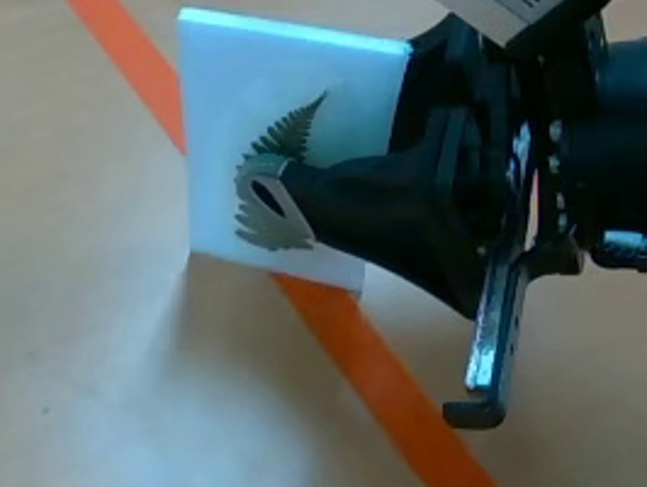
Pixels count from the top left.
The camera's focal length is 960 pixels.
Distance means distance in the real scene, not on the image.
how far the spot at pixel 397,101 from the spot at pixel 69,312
About 13.4 cm.
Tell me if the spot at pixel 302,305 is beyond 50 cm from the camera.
No
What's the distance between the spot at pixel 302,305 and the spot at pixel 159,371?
Around 5.4 cm, point to point.
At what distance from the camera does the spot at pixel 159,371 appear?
I'd estimate 30.8 cm.
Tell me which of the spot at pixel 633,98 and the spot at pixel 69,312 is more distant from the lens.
The spot at pixel 69,312 is deeper.
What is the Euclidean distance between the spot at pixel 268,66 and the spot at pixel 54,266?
Roughly 11.4 cm in a straight line.
